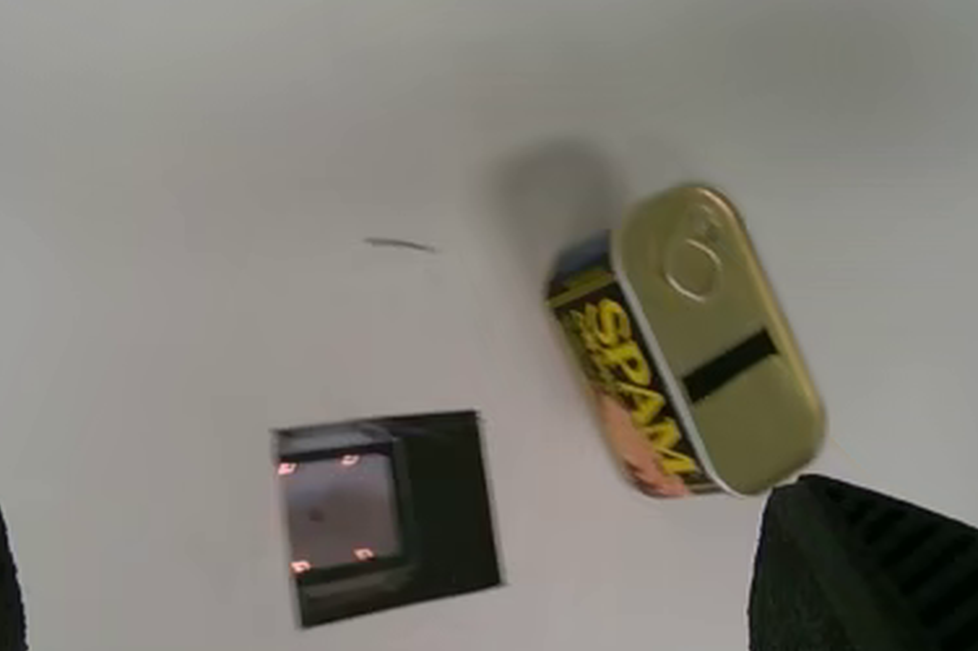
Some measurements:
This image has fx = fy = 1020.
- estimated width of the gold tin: 7 cm.
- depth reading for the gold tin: 32 cm.
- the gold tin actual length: 10 cm.
